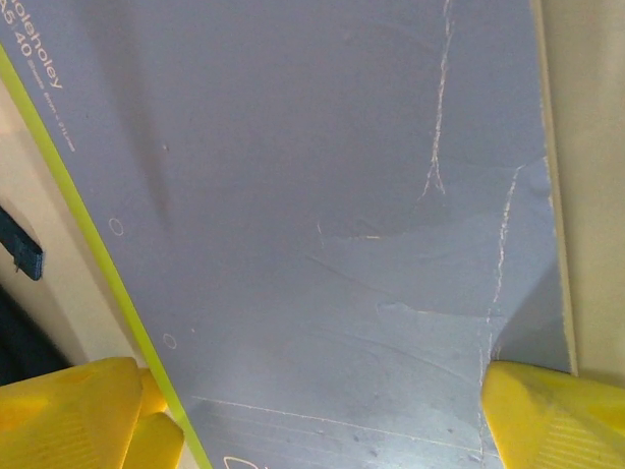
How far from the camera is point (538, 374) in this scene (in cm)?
8.1

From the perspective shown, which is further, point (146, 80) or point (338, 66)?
point (146, 80)

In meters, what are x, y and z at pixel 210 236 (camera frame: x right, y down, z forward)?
(-0.029, 0.001, 0.112)

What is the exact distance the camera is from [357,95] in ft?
0.247

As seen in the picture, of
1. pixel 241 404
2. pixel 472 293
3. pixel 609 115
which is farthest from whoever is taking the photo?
pixel 241 404

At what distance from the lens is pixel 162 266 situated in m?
0.129

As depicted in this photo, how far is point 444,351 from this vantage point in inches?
3.61

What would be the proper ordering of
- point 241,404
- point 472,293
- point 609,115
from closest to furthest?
1. point 609,115
2. point 472,293
3. point 241,404

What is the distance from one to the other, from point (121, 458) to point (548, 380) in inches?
3.60

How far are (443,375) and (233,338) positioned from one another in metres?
0.065

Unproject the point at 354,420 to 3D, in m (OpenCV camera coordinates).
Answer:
(0.013, 0.055, 0.118)

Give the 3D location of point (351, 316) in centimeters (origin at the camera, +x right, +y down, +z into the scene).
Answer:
(1.0, 2.1, 10.0)

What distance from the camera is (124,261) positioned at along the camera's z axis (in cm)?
13.9

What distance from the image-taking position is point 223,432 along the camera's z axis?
0.527ft

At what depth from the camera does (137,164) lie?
113 mm

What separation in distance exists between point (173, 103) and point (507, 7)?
74mm

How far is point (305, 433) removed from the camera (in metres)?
0.133

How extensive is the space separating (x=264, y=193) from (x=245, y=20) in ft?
0.122

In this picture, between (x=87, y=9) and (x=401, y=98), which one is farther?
(x=87, y=9)

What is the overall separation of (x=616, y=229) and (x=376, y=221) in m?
0.042

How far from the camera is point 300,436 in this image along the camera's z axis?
0.136 m

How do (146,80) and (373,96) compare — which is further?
(146,80)

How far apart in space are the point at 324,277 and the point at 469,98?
0.052 metres
